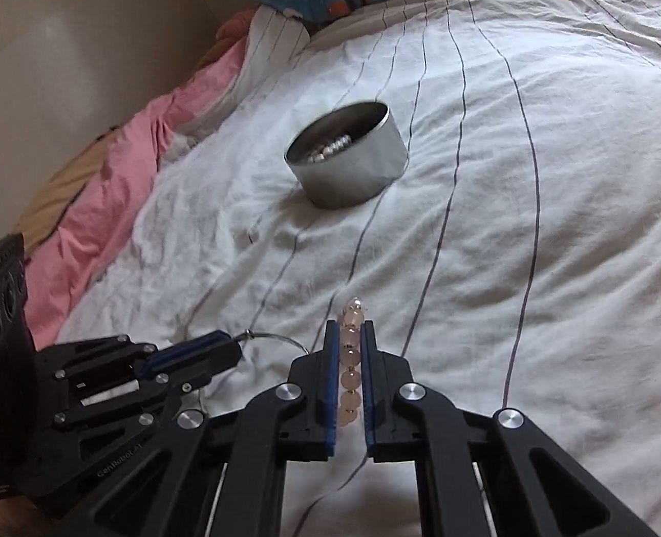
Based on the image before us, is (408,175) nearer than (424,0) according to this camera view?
Yes

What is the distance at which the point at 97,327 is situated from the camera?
300mm

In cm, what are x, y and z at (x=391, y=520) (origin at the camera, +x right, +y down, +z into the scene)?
(2.2, 9.8, 9.2)

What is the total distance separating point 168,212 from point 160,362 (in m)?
0.296

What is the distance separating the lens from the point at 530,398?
0.100m

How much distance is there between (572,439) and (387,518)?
0.077 metres

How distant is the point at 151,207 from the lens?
1.447ft

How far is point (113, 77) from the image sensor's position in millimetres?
703

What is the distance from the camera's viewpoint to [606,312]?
98 mm

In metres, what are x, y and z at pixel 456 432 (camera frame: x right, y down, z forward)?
(0.028, 0.038, 0.060)

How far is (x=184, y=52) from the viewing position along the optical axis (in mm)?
891

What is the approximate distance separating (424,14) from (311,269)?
2.271 feet

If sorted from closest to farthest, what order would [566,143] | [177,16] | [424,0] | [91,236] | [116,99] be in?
[566,143] → [91,236] → [424,0] → [116,99] → [177,16]

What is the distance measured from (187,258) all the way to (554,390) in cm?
29.9

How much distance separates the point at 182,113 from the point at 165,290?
18.21 inches

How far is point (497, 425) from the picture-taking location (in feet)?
0.198

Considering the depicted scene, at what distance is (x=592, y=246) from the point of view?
115 millimetres

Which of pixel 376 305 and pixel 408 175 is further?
pixel 408 175

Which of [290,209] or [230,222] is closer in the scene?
[290,209]

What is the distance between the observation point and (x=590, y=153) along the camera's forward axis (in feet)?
0.447

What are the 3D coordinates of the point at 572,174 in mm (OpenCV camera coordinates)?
(139, -53, 137)

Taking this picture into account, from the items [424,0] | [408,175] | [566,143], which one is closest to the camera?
[566,143]

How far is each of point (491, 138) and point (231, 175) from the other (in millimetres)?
274
